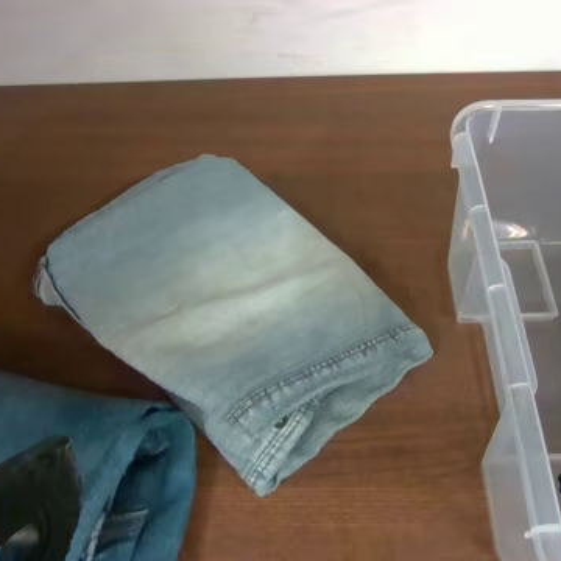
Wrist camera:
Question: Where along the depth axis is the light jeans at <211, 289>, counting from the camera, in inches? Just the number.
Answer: 14.2

